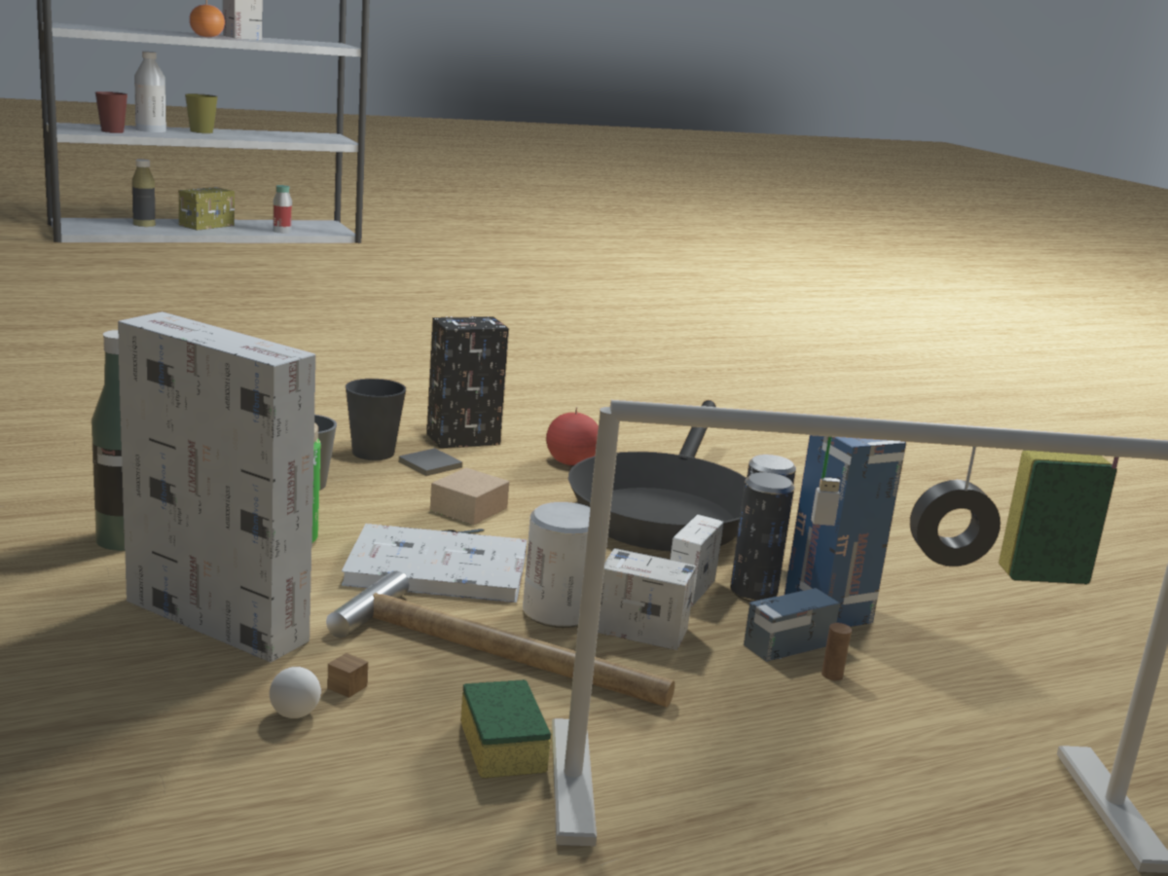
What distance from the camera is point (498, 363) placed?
1724 mm

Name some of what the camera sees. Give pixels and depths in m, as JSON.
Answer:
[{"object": "sponge", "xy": [1056, 517], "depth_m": 0.966}, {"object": "can", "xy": [556, 564], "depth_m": 1.250}]

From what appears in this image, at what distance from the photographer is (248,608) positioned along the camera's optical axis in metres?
1.160

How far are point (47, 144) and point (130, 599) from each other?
75.19 inches

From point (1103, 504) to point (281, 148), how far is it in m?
2.279

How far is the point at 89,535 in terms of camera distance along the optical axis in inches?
54.28

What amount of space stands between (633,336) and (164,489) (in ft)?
4.400

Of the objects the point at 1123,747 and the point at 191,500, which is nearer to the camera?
the point at 1123,747

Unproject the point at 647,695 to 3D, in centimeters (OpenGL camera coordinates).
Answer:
(5.8, -23.3, -114.6)

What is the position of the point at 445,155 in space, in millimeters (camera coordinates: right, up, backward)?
(-507, 1035, -4633)

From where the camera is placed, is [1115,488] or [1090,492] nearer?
[1090,492]

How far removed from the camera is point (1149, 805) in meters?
1.075

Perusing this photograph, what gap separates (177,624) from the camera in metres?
1.214

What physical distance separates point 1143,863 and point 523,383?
4.153 feet

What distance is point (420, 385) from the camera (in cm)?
199.3

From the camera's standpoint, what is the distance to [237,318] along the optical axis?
2.266 meters

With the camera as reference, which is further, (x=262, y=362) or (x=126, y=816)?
(x=262, y=362)

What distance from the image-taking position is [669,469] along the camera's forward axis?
5.450 feet
